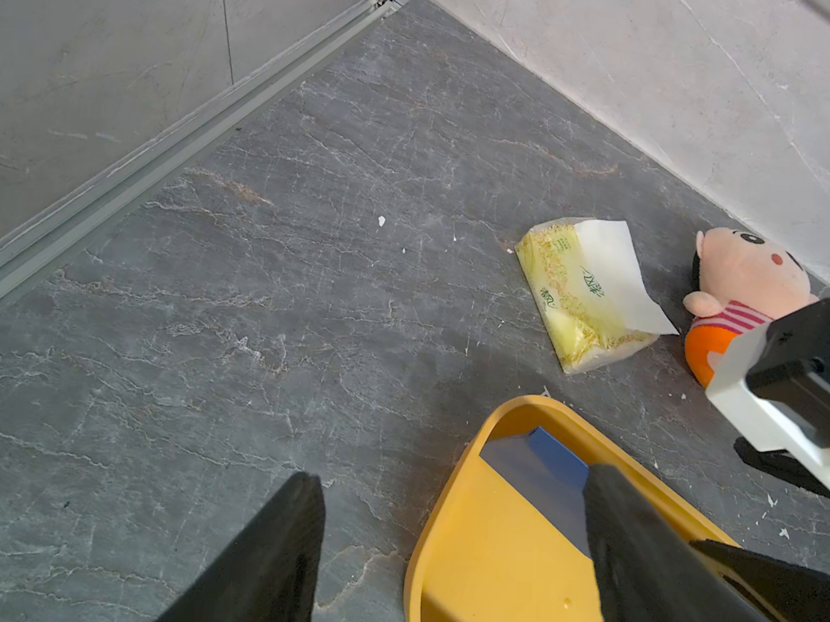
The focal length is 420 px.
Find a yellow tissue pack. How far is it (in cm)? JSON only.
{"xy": [603, 318], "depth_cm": 35.9}
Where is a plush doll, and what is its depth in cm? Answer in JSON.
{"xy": [750, 279], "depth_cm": 40.9}
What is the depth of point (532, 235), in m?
0.395
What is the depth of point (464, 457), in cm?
27.3
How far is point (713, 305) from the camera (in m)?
0.407
